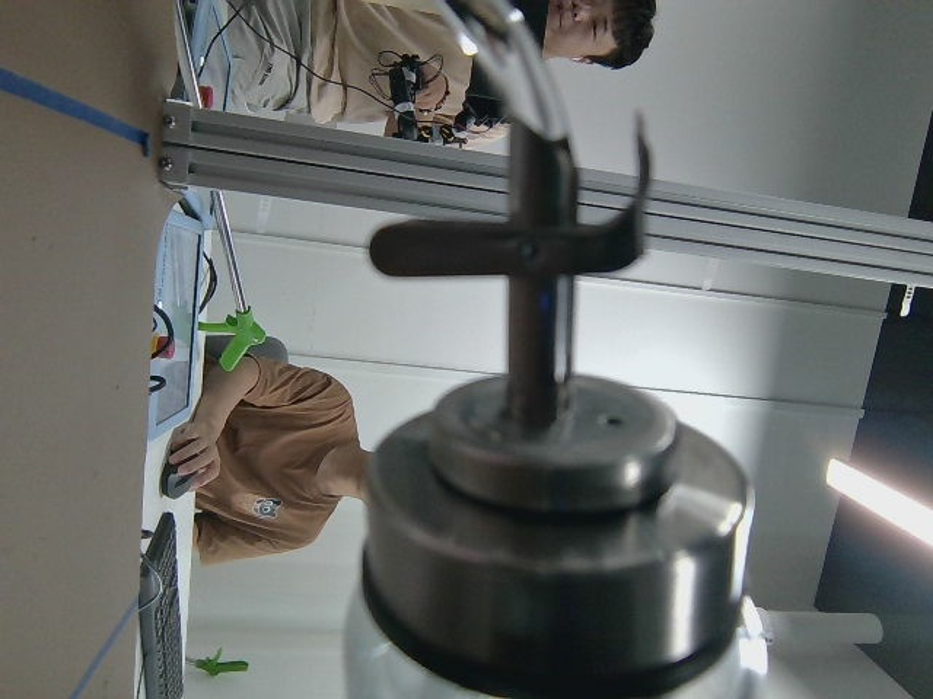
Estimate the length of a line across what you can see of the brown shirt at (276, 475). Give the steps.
Physical size ≈ 48.4 cm
Opposite edges: (242, 557), (319, 372)
Size in pixels = sqrt((319 - 242)^2 + (557 - 372)^2) = 200 px
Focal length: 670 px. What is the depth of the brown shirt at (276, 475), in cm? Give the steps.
Depth = focal length * physical size / size in pixels = 670 * 48.4 / 200 = 162.1 cm
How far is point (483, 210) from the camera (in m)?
0.575
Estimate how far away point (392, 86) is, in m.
1.468
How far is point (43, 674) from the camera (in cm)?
42.2
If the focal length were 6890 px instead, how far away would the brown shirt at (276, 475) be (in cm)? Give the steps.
Depth = focal length * physical size / size in pixels = 6890 * 48.4 / 200 = 1667.4 cm
